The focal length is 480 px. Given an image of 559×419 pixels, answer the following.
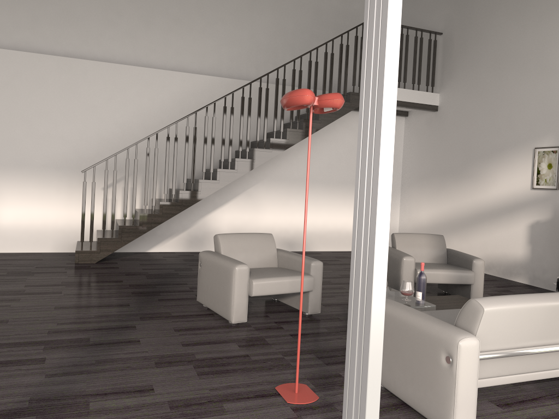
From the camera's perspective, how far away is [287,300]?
485 cm

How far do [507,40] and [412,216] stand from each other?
3.51 meters

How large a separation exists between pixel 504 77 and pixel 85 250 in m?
6.64

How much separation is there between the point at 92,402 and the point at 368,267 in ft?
6.18

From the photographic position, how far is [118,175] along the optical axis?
773 centimetres

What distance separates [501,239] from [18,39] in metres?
8.38

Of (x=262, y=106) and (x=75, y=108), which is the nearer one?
(x=75, y=108)

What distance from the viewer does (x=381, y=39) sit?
5.45 ft

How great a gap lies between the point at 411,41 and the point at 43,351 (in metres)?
8.56

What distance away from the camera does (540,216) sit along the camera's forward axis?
21.9 ft

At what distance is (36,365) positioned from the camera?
3122 mm

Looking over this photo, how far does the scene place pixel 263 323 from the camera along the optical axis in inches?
169

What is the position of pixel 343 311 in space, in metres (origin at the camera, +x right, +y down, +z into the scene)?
(0.64, 1.21, 4.83)

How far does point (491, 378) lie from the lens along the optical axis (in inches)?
105

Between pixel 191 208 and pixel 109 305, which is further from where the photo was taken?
pixel 191 208

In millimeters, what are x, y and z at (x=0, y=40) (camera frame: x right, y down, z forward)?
(-4586, -2468, 7945)

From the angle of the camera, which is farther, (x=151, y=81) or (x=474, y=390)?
(x=151, y=81)

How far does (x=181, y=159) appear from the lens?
319 inches

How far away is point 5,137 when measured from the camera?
23.4 feet

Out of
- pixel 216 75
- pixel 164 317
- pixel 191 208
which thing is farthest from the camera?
pixel 216 75

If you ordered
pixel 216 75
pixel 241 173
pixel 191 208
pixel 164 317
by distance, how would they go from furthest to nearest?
pixel 216 75 → pixel 191 208 → pixel 241 173 → pixel 164 317

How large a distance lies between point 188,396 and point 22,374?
3.51 ft

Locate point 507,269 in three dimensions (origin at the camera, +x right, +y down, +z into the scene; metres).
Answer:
(3.37, 1.16, 7.15)
